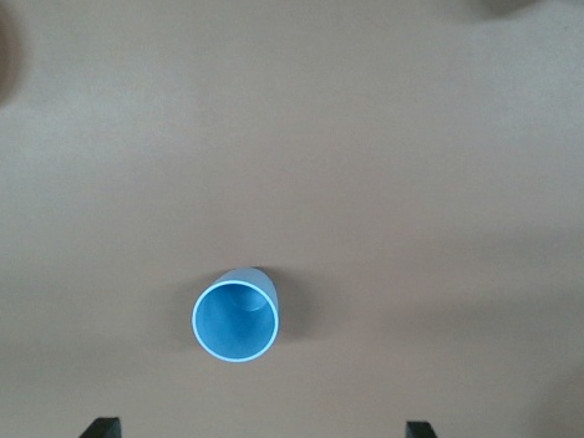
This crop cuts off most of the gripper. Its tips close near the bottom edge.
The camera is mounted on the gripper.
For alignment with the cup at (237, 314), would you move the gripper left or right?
left
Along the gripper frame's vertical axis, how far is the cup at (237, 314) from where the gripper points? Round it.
down 4 centimetres
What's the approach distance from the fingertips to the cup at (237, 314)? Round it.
36 centimetres
